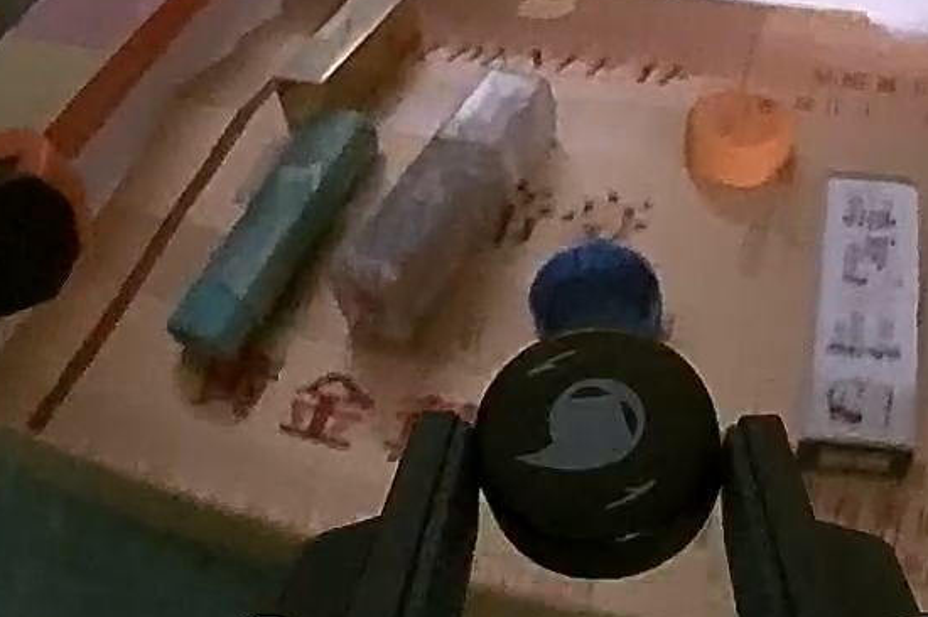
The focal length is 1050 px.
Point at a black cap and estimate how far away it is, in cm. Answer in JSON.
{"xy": [603, 430], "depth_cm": 12.0}
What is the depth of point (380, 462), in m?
0.227
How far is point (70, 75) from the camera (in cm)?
35.0
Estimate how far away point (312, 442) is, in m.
0.231
